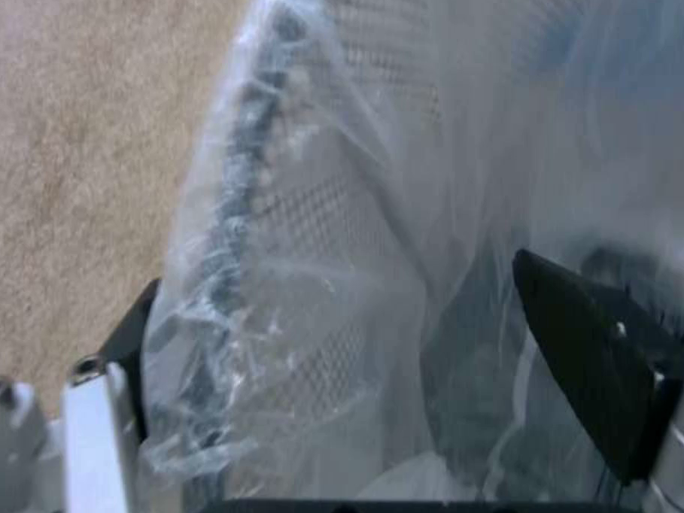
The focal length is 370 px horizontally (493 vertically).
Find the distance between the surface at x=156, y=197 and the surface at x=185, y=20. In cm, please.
15.4 cm
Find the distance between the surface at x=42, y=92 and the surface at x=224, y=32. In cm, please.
19.8 cm
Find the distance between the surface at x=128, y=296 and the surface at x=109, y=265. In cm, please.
3.1 cm
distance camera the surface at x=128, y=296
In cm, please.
32.4 cm
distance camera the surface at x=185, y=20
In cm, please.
38.9 cm
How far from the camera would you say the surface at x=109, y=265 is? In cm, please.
33.2 cm
